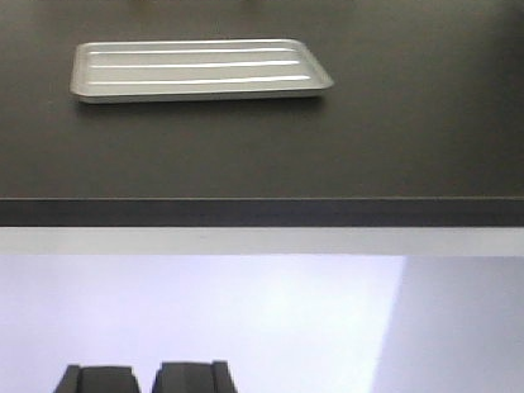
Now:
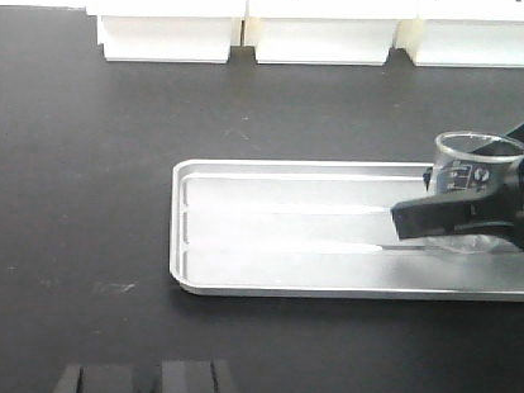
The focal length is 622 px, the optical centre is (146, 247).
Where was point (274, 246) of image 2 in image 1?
[140, 82]
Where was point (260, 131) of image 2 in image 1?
[145, 31]
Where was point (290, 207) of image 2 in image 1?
[155, 65]
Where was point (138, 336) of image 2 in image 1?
[52, 120]
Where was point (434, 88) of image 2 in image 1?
[274, 6]
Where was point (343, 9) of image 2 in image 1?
out of view
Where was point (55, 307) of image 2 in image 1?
[1, 111]
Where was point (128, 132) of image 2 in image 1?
[52, 34]
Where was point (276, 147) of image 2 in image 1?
[154, 39]
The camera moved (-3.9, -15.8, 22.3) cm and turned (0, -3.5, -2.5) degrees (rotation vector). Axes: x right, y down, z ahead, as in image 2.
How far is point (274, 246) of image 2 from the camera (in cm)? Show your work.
Match in image 1: (140, 82)
Lens distortion: small
Corrected for the turn = (140, 82) rotated by (0, 3.5, 2.5) degrees = (185, 82)
Disparity in y = 82 - 246 = -164 px
Pixels from centre = 82 - 247 = -165 px
Depth = (focal length * move down - pixels from centre * move ahead) / disparity = (622 * (-15.8) - (-165) * 22.3) / (-164) = (-9827.6 - (-3679.5)) / (-164) = -6148.1 / (-164) = 37.5 cm
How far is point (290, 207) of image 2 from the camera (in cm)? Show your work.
Match in image 1: (155, 65)
Lens distortion: small
Corrected for the turn = (155, 65) rotated by (0, 3.5, 2.5) degrees = (201, 66)
Disparity in y = 66 - 207 = -141 px
Pixels from centre = 66 - 247 = -181 px
Depth = (focal length * move down - pixels from centre * move ahead) / disparity = (622 * (-15.8) - (-181) * 22.3) / (-141) = (-9827.6 - (-4036.3)) / (-141) = -5791.3 / (-141) = 41.1 cm
